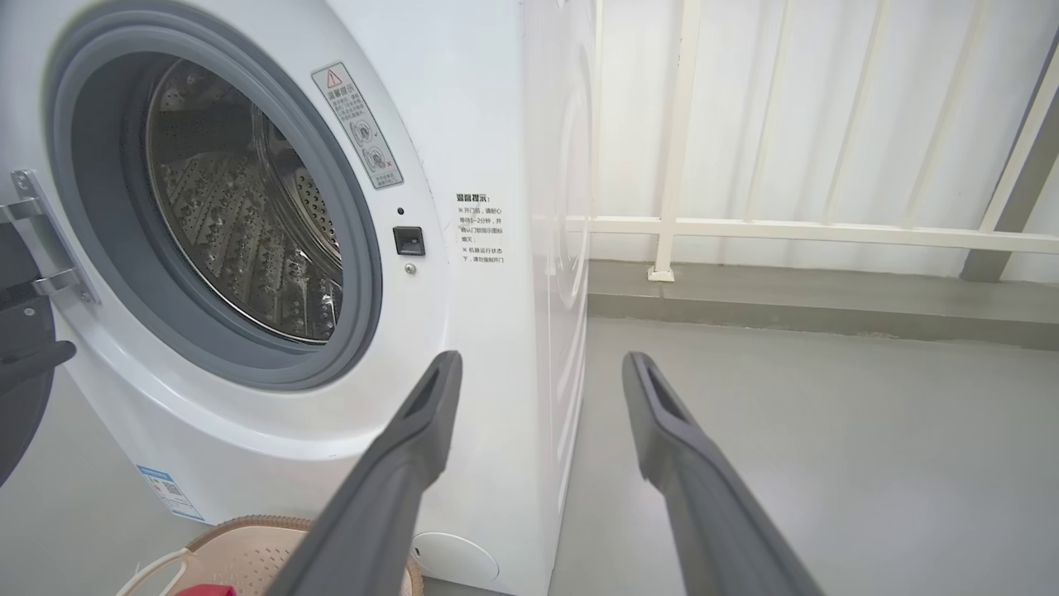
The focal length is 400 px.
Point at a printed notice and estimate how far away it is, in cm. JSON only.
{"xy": [480, 212], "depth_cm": 26.3}
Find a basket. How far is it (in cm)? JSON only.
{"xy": [237, 555], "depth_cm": 47.7}
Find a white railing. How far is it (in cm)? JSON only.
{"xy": [667, 226], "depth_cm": 114.2}
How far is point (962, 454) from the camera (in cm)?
68.2
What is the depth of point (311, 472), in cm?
45.1
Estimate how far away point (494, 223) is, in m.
0.266
